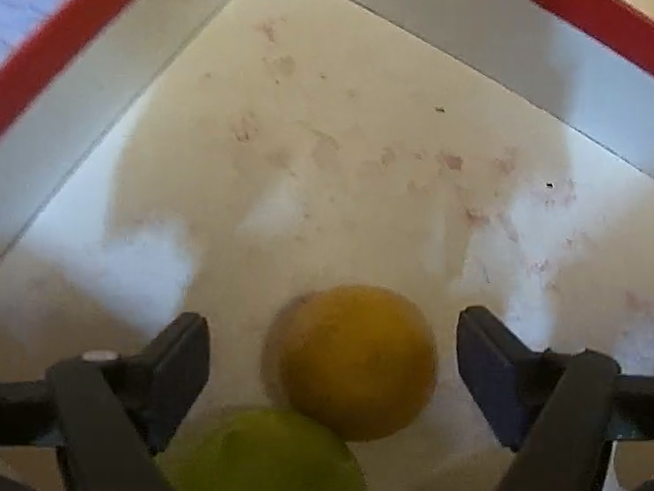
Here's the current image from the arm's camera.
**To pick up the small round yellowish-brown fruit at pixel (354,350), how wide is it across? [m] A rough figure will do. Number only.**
0.04

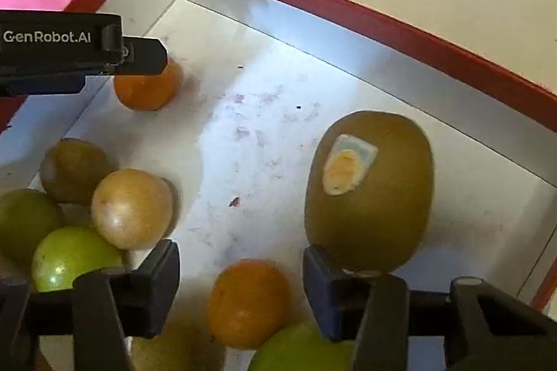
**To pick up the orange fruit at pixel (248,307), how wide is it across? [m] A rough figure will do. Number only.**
0.03

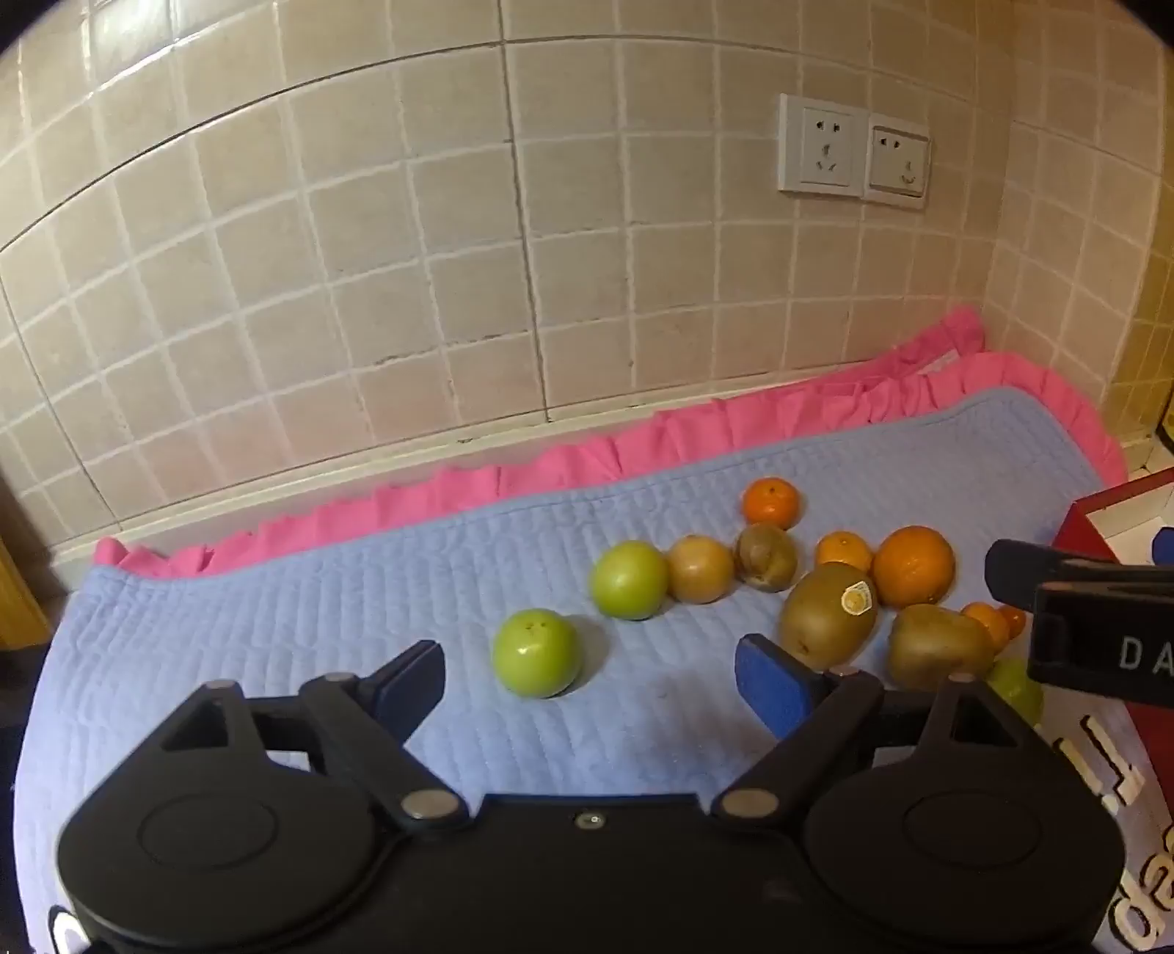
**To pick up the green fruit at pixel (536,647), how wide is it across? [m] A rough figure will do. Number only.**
0.05

